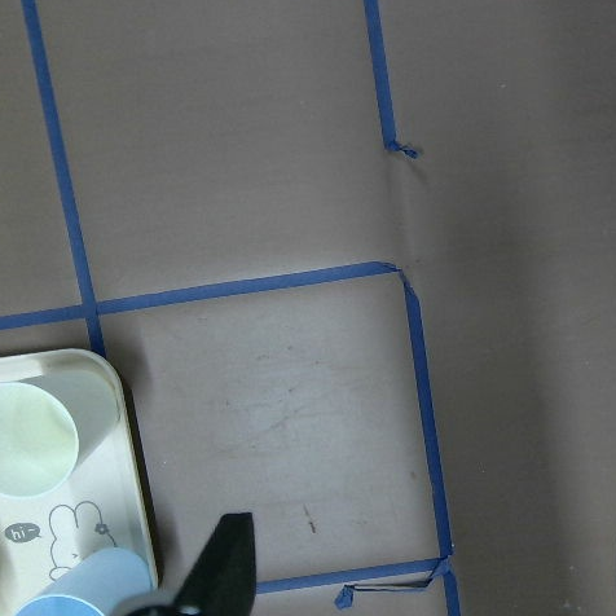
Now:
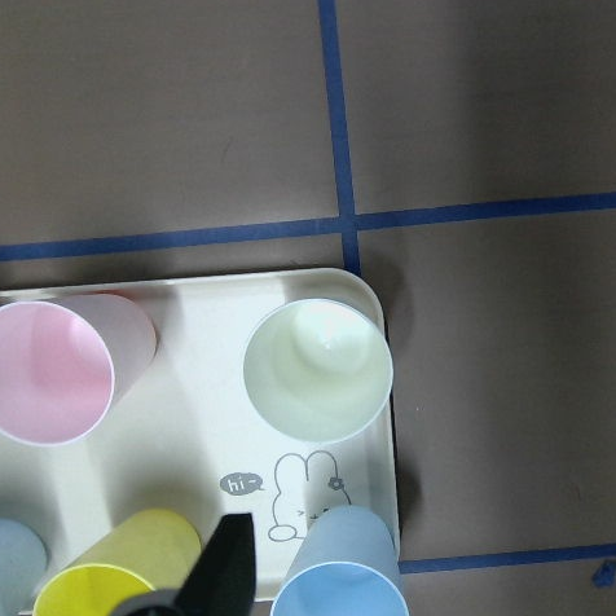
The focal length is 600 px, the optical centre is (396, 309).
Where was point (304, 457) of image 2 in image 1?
[73, 507]
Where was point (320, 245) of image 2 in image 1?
[67, 329]
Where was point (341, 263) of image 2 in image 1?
[84, 344]
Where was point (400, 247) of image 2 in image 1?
[135, 326]
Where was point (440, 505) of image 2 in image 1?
[195, 543]
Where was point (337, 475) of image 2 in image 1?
[101, 521]
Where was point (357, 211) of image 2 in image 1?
[97, 298]
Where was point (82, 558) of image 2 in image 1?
out of view
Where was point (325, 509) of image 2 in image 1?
[94, 551]
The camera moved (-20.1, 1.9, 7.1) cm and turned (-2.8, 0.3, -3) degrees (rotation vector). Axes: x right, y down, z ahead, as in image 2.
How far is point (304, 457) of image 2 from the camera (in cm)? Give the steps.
In image 1: (73, 507)
Lens distortion: small
With the camera's turn undone = (73, 507) rotated by (2.8, -0.3, 3) degrees = (64, 459)
Disparity in x = 64 - 304 = -240 px
Pixels from centre = 64 - 396 = -332 px
Depth = (focal length * move right - pixels from centre * move ahead) / disparity = (600 * (-20.1) - (-332) * 7.1) / (-240) = (-12060 - (-2357.2)) / (-240) = -9702.8 / (-240) = 40.4 cm
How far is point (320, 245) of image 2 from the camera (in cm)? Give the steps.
In image 1: (67, 329)
Lens distortion: small
With the camera's turn undone = (67, 329) rotated by (2.8, -0.3, 3) degrees = (63, 282)
Disparity in x = 63 - 320 = -257 px
Pixels from centre = 63 - 396 = -333 px
Depth = (focal length * move right - pixels from centre * move ahead) / disparity = (600 * (-20.1) - (-333) * 7.1) / (-257) = (-12060 - (-2364.3)) / (-257) = -9695.7 / (-257) = 37.7 cm
